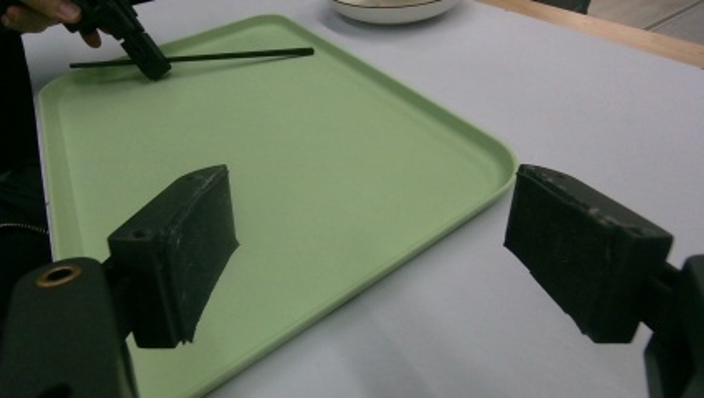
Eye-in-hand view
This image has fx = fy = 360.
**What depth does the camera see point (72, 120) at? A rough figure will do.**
33cm

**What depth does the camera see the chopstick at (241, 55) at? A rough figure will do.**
37cm

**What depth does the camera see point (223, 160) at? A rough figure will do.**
27cm

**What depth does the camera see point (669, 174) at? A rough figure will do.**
23cm

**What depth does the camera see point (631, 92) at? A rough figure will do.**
30cm

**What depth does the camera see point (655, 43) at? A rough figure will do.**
38cm

